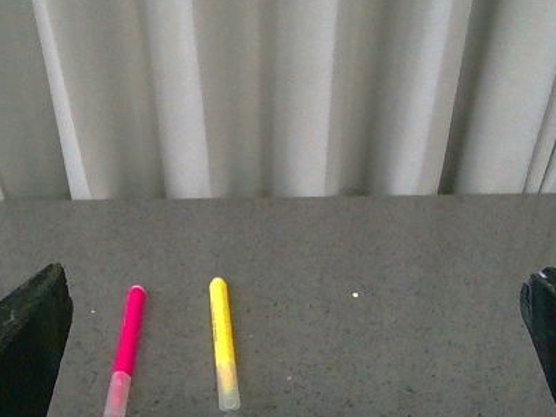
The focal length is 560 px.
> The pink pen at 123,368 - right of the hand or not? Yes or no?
no
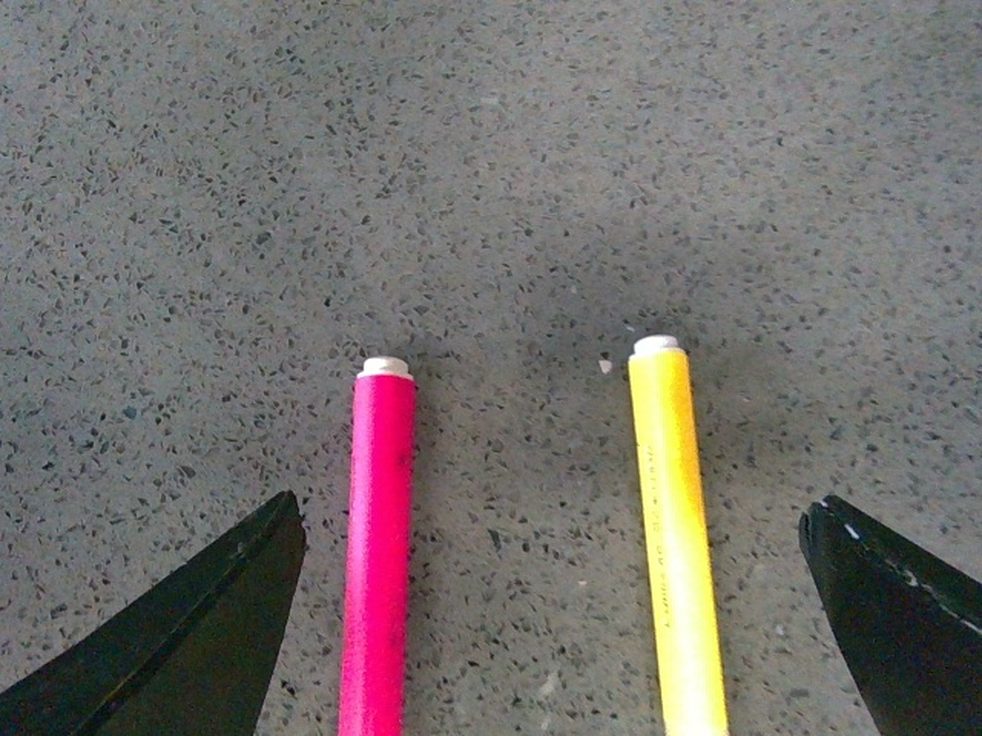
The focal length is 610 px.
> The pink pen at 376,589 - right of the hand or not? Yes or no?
no
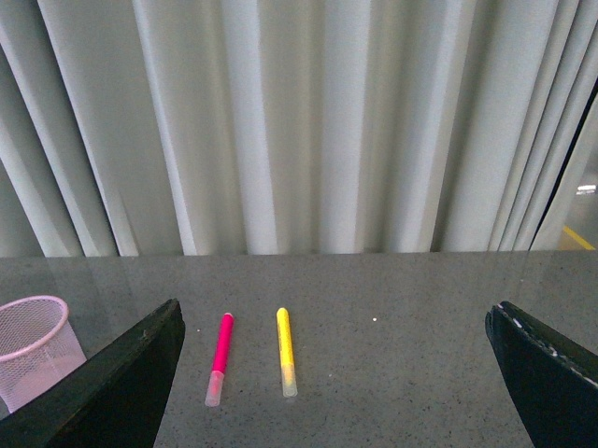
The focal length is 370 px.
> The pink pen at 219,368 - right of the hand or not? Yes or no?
no
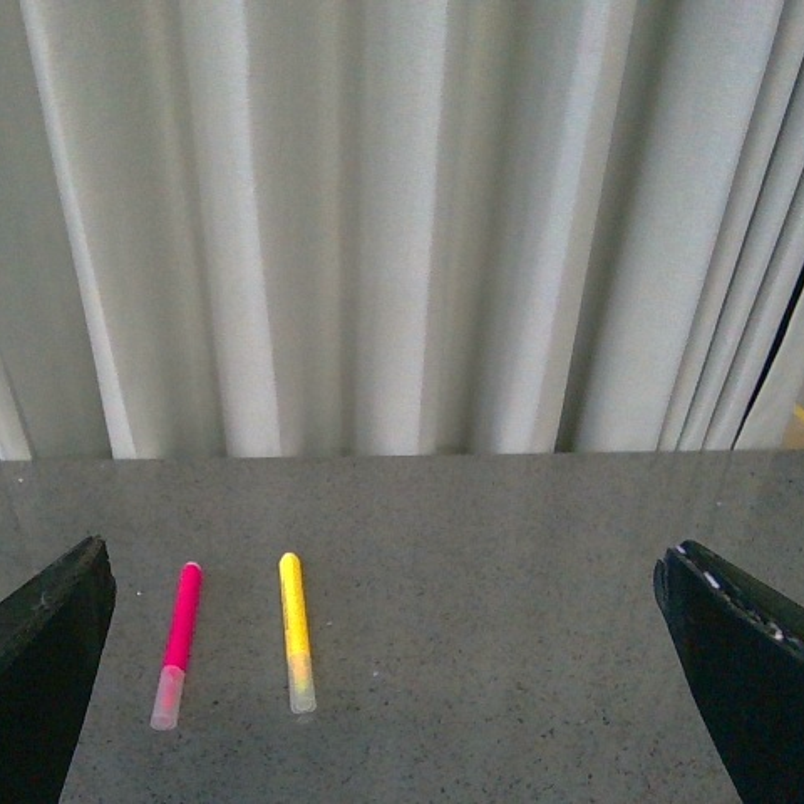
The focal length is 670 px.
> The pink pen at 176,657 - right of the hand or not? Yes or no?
no
